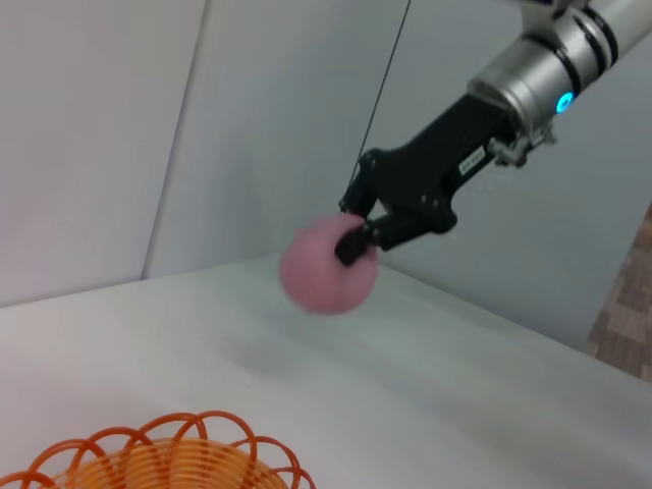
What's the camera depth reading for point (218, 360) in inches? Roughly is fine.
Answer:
20 inches
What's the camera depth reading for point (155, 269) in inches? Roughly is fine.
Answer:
24 inches
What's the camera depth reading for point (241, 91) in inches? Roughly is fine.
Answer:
24 inches
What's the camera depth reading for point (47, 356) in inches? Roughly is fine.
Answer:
17 inches
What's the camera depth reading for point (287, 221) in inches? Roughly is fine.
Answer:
32 inches
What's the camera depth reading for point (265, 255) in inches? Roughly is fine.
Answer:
31 inches
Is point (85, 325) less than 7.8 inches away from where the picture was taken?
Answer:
no
